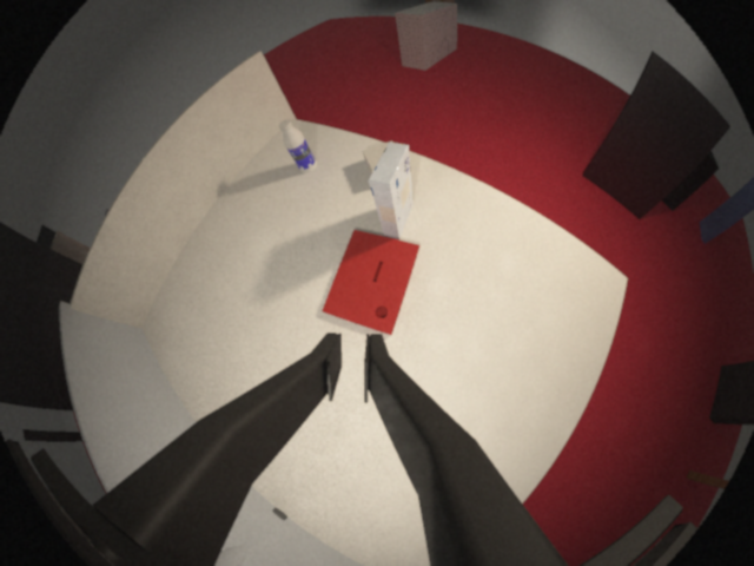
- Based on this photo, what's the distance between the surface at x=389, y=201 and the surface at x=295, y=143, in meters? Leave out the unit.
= 0.314
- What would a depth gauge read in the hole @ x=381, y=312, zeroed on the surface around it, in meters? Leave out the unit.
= 0.011
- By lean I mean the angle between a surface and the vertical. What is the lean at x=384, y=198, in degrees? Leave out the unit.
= 0
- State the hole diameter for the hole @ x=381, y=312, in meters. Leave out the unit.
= 0.023
